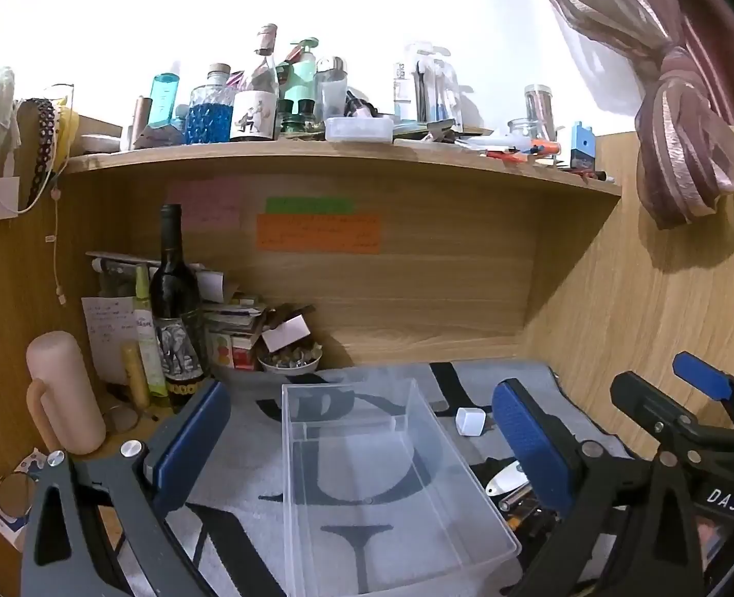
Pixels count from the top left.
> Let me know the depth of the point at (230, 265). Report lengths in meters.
0.504 meters.
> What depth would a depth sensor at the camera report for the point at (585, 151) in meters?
0.355 meters.
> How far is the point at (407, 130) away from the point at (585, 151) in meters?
0.296 meters.
